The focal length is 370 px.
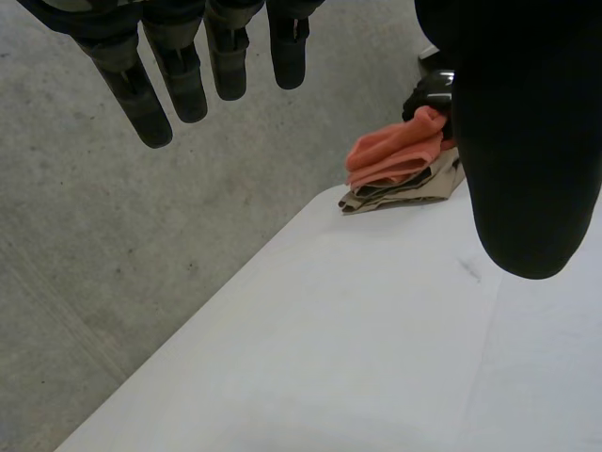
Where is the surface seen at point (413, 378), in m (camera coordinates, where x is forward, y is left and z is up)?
(0.320, -0.097, -0.129)

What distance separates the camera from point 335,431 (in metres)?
0.313

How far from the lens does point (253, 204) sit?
0.858 meters

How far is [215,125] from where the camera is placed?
81.3 cm

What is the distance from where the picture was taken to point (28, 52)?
0.578 metres

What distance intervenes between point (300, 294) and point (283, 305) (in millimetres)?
30

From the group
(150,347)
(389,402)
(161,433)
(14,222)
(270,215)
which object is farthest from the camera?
(270,215)

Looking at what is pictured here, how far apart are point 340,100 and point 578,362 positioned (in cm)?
103.6

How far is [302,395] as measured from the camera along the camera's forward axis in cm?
36.8

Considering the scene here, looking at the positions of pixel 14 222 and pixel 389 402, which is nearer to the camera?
pixel 389 402

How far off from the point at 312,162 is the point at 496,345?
78.5 cm

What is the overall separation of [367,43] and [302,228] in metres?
0.876

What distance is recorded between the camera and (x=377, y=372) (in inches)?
13.61

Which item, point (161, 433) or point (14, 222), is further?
point (14, 222)

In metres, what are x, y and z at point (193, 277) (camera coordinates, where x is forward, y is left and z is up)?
(0.724, 0.213, -0.094)

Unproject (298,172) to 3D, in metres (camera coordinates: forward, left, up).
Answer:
(0.979, 0.009, 0.149)

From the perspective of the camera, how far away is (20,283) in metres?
0.531

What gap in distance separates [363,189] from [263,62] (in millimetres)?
477

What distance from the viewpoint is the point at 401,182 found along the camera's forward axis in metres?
0.622

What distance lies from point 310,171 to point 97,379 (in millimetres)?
685

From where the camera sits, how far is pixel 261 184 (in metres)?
0.883

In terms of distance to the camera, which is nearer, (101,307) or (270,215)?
(101,307)

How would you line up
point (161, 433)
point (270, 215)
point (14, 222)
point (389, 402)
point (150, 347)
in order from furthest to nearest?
point (270, 215) → point (150, 347) → point (14, 222) → point (161, 433) → point (389, 402)
